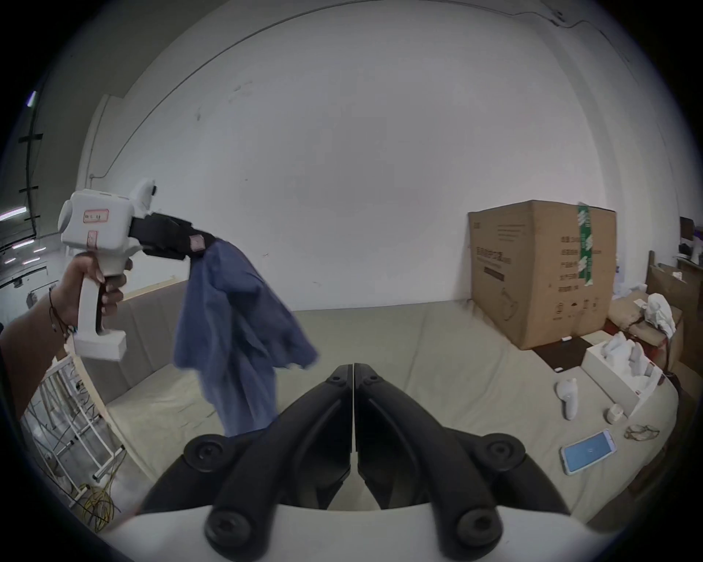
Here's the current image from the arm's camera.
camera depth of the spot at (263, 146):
113.6 cm
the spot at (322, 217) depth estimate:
117.9 cm
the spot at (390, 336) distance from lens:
82.2 cm
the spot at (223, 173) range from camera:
122.9 cm
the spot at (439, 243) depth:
109.1 cm
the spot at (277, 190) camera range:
118.9 cm
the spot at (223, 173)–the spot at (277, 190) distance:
54.2 cm
